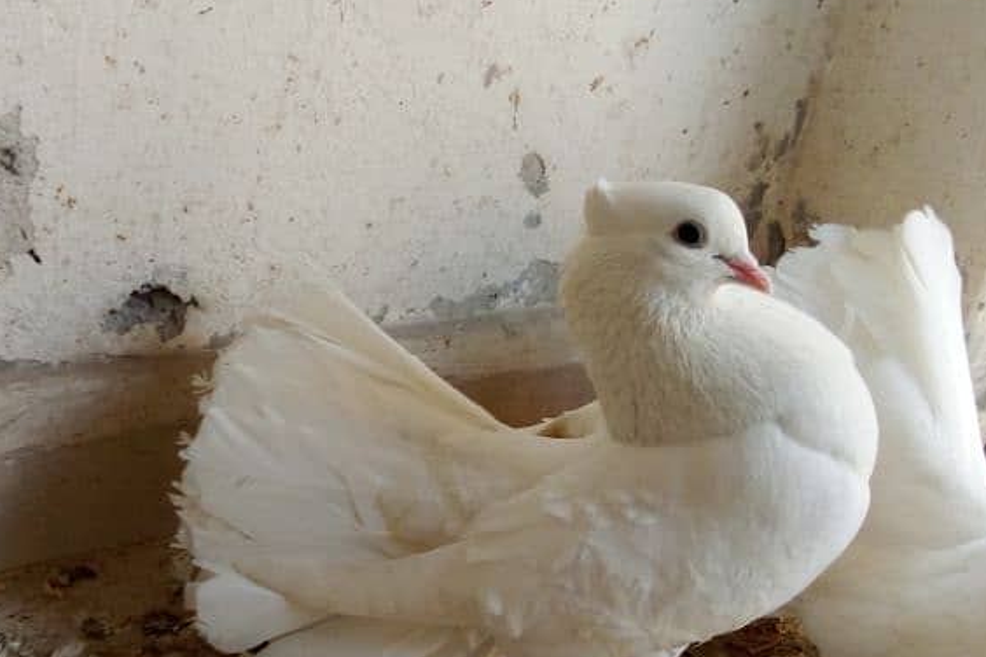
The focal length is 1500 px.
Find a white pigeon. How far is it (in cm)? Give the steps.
Location: (509, 512)
Endpoints: (200, 612), (855, 371)
Span in the image = sqrt((855 - 200)^2 + (612 - 371)^2) = 698 px
Physical span ≈ 26.0 cm
Distance from the camera = focal length * physical span / span in the image = 1500 * 26.0 / 698 = 55.9 cm
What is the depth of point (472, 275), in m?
0.717
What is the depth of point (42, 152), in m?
0.598
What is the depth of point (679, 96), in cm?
72.1
